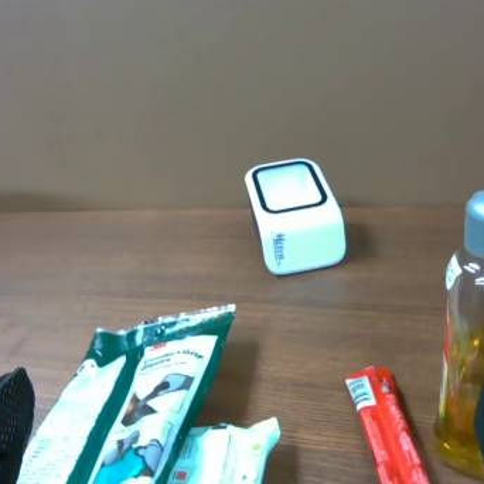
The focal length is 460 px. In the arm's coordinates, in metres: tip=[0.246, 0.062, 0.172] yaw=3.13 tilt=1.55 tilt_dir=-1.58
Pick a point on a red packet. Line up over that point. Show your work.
Red packet: at (370, 384)
Going straight down, the gripper lands: below the picture
Offset right in the picture ≈ 0.058 m
Offset up in the picture ≈ 0.173 m
Picture right, in the arm's axes = (cos(yaw), sin(yaw)) = (cos(3.13), sin(3.13)) = (-1.000, 0.012)
Picture up, in the arm's axes = (-sin(yaw), cos(yaw)) = (-0.012, -1.000)
Move = offset right × picture right + offset up × picture up = 0.058 × (-1.000, 0.012) + 0.173 × (-0.012, -1.000) = (-0.060, -0.172) m
New position = tip + move = (0.246, 0.062) + (-0.060, -0.172) = (0.186, -0.110) m
Distance to move = √((-0.060)² + (-0.172)²) = 0.182 m
Already lined up (within 0.02 m)? 0.182 ≥ 0.02, so no
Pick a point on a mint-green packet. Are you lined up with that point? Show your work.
Mint-green packet: at (109, 436)
Going straight down, the gripper lands: below the picture
Offset right in the picture ≈ -0.116 m
Offset up in the picture ≈ 0.135 m
Picture right, in the arm's axes = (cos(yaw), sin(yaw)) = (cos(3.13), sin(3.13)) = (-1.000, 0.012)
Picture up, in the arm's axes = (-sin(yaw), cos(yaw)) = (-0.012, -1.000)
Move = offset right × picture right + offset up × picture up = -0.116 × (-1.000, 0.012) + 0.135 × (-0.012, -1.000) = (0.114, -0.136) m
New position = tip + move = (0.246, 0.062) + (0.114, -0.136) = (0.360, -0.074) m
Distance to move = √(0.114² + (-0.136)²) = 0.177 m
Lined up (within 0.02 m)? 0.177 ≥ 0.02, so no
